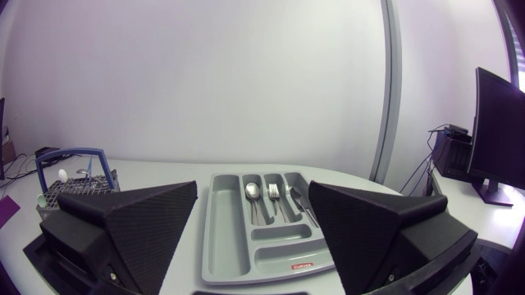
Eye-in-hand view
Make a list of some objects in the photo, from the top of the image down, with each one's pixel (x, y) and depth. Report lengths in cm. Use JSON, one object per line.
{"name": "metal spoon", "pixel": [252, 190], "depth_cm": 53.2}
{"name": "metal fork", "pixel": [273, 192], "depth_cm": 53.4}
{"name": "gray cutlery tray", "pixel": [235, 251], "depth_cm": 33.0}

